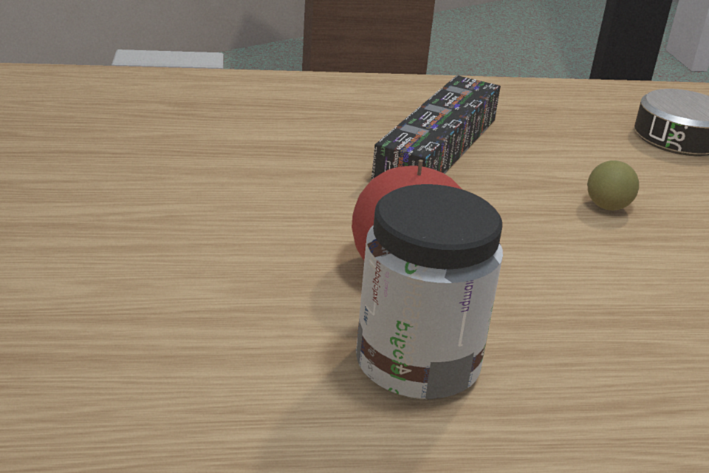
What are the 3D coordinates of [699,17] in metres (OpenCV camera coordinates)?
(1.298, -0.825, 3.301)

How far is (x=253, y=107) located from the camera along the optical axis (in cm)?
82.8

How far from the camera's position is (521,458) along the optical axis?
460 millimetres

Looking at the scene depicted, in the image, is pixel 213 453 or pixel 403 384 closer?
pixel 213 453

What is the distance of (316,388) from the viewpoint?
1.627 feet

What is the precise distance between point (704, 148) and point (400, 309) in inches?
18.30

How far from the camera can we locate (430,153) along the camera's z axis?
68.5 cm

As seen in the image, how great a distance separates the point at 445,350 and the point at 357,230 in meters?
0.128

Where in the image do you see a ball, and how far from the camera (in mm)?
(613,185), 679 mm

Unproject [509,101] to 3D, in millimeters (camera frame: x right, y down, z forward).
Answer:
(158, -137, 888)

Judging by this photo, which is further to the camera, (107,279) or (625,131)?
(625,131)

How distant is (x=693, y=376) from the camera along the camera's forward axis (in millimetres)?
530

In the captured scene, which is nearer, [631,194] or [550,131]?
[631,194]

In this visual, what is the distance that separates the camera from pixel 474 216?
18.35 inches

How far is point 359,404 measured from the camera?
487 millimetres

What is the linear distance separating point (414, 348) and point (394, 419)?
0.139 ft

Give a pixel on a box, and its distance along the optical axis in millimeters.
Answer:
[439, 127], 729 millimeters

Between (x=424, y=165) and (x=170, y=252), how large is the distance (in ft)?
0.680

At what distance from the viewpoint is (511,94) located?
906mm
